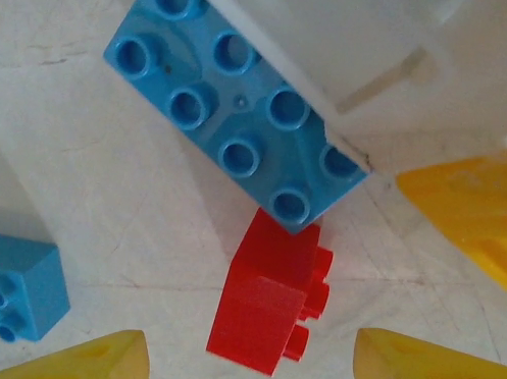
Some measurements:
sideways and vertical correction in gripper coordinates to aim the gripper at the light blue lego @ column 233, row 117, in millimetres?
Left 4 millimetres, then up 49 millimetres
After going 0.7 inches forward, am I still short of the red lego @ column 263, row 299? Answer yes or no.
No
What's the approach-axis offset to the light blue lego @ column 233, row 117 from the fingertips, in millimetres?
20 millimetres
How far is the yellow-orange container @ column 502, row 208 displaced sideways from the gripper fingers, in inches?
Right 1.4 inches
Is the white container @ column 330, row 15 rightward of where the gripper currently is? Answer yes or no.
Yes
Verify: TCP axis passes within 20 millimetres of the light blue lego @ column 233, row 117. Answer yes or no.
No
